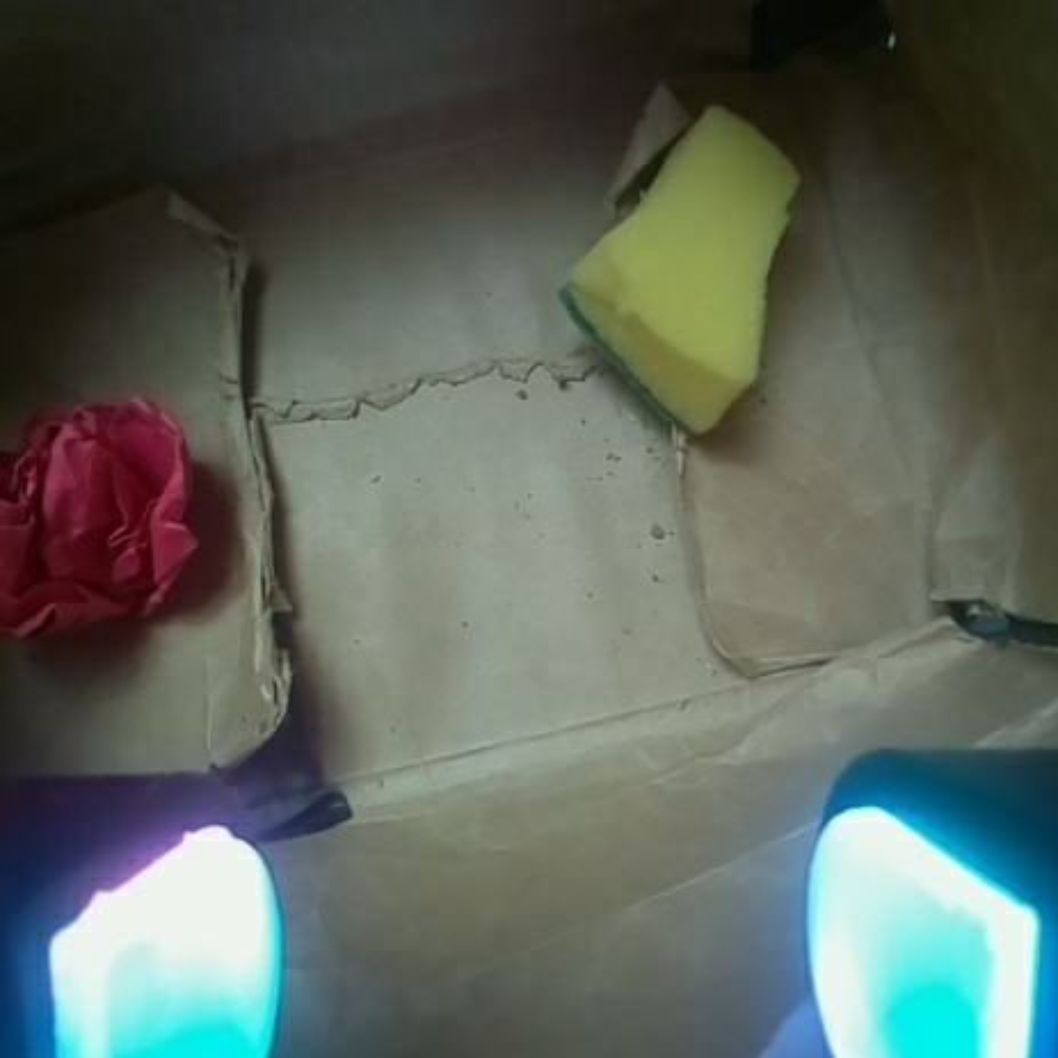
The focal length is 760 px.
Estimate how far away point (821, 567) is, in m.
0.18
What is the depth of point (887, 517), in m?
0.18
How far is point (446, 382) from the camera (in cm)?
19.5
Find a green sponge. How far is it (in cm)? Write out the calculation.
Location: (688, 259)
Endpoints: (622, 375), (792, 165)
Size in the image = √((792 − 622)² + (375 − 165)²) = 270 px
True size ≈ 6.1 cm
Depth = focal length × true size / size in the image = 760 × 6.1 / 270 = 17.2 cm
